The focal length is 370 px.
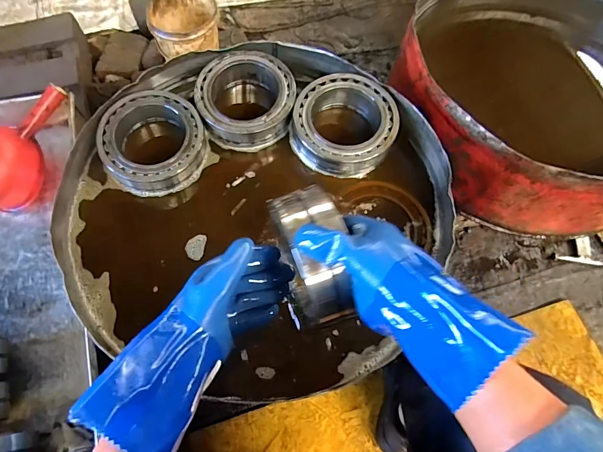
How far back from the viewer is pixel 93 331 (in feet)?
1.507

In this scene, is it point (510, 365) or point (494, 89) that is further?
point (494, 89)

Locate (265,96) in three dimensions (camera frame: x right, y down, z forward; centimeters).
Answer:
(-6.6, -22.7, 63.9)

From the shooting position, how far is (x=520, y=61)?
101.5 cm

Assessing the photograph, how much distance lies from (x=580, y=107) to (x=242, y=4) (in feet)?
2.978

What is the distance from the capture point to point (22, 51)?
0.830 meters

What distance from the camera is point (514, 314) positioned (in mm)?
848

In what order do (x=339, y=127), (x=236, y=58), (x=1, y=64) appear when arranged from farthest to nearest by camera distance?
(x=1, y=64)
(x=339, y=127)
(x=236, y=58)

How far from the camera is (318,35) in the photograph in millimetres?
1071

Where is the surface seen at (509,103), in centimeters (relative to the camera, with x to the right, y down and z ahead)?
(56.9, -34.1, 109.9)

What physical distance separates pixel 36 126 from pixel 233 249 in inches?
21.89

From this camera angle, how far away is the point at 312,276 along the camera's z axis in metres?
0.376

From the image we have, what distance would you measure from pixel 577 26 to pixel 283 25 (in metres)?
0.686

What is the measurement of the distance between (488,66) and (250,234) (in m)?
0.941

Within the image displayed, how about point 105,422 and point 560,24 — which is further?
point 560,24

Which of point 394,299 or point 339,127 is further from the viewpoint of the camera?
point 339,127

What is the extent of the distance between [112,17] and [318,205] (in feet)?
3.337

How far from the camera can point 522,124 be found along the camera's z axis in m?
1.088

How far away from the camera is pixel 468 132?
598 mm

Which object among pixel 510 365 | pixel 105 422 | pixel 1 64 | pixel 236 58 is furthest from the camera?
pixel 1 64

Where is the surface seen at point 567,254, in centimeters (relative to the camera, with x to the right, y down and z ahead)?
(58.2, 6.3, 89.6)

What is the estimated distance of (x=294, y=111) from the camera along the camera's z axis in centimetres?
58.0

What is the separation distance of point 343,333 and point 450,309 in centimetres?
21.8
